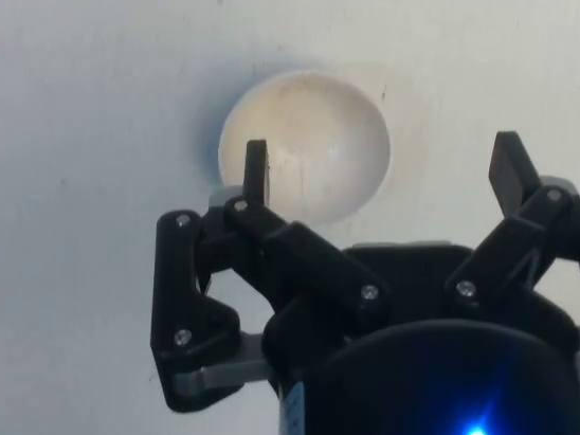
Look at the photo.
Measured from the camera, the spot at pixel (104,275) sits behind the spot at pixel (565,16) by 11.3 centimeters.
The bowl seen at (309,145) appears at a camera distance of 48.9 centimeters.
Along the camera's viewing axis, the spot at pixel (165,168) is 50.3 centimeters out.
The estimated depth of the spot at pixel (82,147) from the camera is 49.2 centimeters.
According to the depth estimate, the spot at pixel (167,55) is 45.5 centimeters from the camera.
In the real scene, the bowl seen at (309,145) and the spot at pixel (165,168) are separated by 11.4 centimeters, point to point.
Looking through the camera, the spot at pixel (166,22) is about 44.3 centimeters away.
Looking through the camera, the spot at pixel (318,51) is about 45.6 centimeters away.
